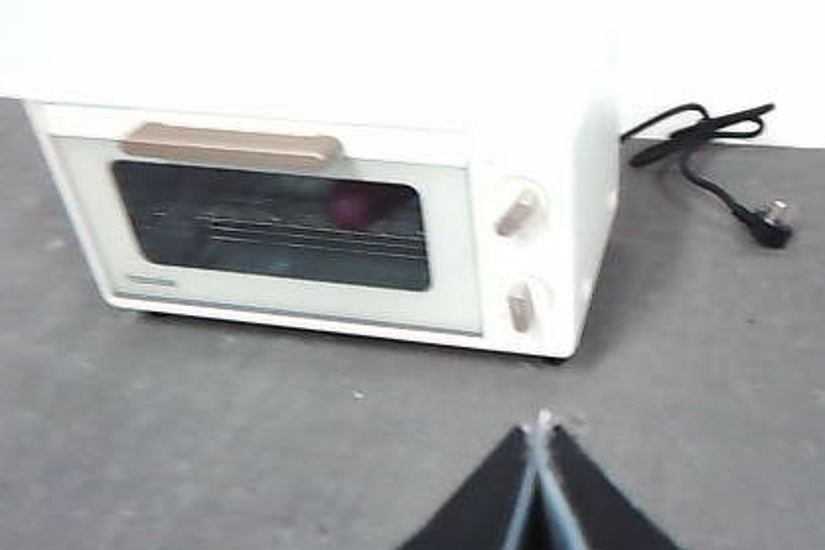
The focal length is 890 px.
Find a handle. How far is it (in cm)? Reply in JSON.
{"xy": [162, 140], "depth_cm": 53.9}
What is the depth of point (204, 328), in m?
0.684
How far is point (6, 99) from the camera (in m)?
1.019
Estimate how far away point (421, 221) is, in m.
0.571
